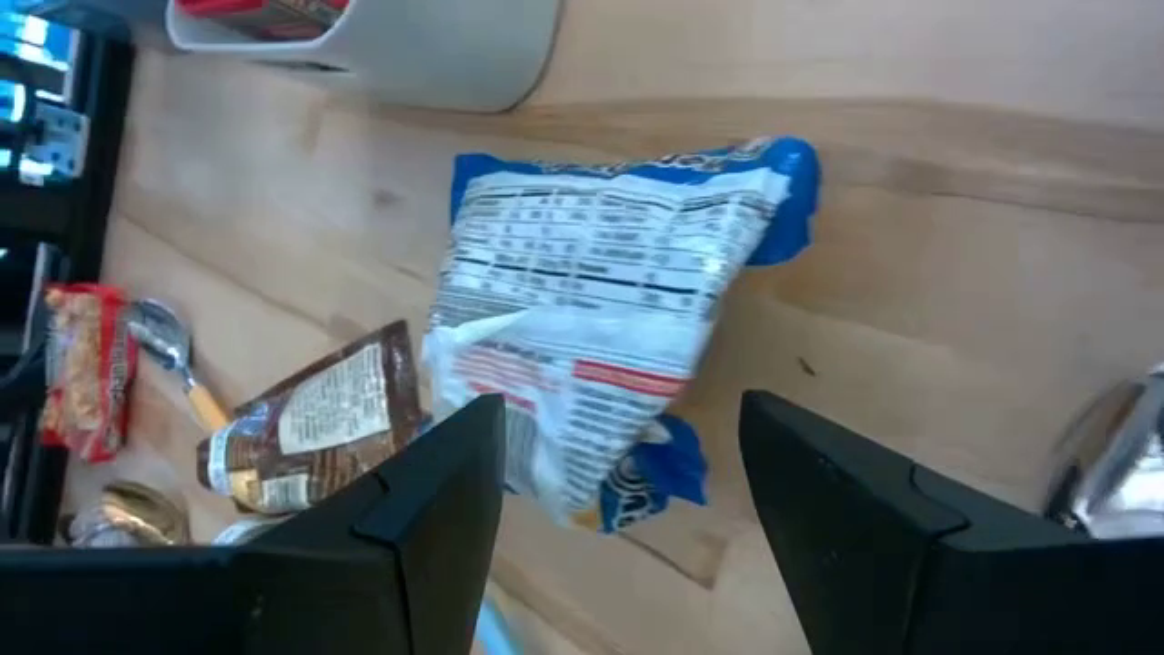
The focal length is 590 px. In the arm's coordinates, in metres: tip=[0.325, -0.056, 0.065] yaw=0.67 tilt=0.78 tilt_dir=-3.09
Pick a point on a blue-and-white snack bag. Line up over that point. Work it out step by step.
Blue-and-white snack bag: at (610, 312)
Where the gripper would land: (668, 419)
Gap right in the image ≈ -0.017 m
Gap up in the image ≈ 0.022 m
Image right, in the arm's axes = (cos(yaw), sin(yaw)) = (cos(0.67), sin(0.67)) = (0.784, 0.621)
Image up, in the arm's axes = (-sin(yaw), cos(yaw)) = (-0.621, 0.784)
Move = gap right · image right + gap up · image up = -0.017 · (0.784, 0.621) + 0.022 · (-0.621, 0.784) = (-0.027, 0.007) m
Goal = tip + move = (0.325, -0.056) + (-0.027, 0.007) = (0.298, -0.049) m
Distance to move = √((-0.027)² + 0.007²) = 0.028 m
Already lined up (within 0.02 m)? 0.028 ≥ 0.02, so no
